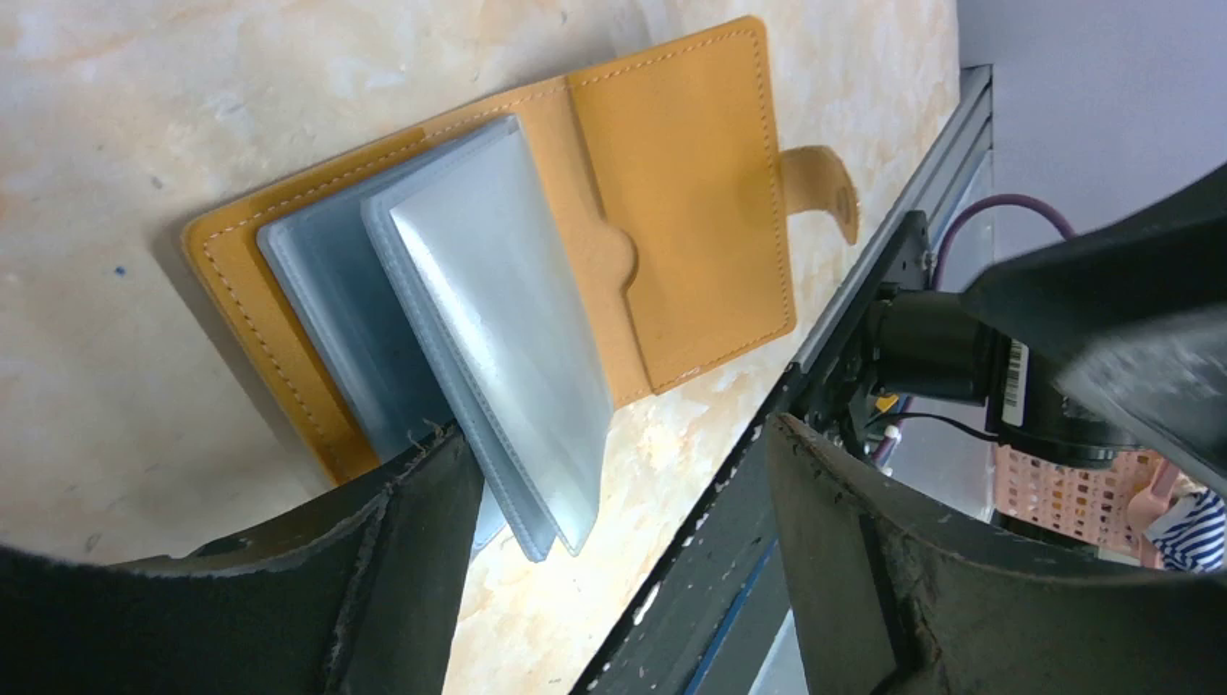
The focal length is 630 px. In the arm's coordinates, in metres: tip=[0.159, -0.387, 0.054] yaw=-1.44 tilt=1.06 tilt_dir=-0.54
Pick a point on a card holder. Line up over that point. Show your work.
Card holder: pixel (680, 190)
Going straight down, the gripper lands at: (575, 418)
Error right in the image ~ 0.041 m
Error up in the image ~ 0.061 m
Image right, in the arm's axes = (cos(yaw), sin(yaw)) = (cos(-1.44), sin(-1.44)) = (0.130, -0.991)
Image up, in the arm's axes = (-sin(yaw), cos(yaw)) = (0.991, 0.130)
Move = error right * image right + error up * image up = 0.041 * (0.130, -0.991) + 0.061 * (0.991, 0.130) = (0.066, -0.033) m
New position = tip + move = (0.159, -0.387) + (0.066, -0.033) = (0.225, -0.420) m
Length of the move = sqrt(0.066**2 + (-0.033)**2) = 0.074 m
Lined up to begin with (within 0.02 m)? 0.074 >= 0.02, so no
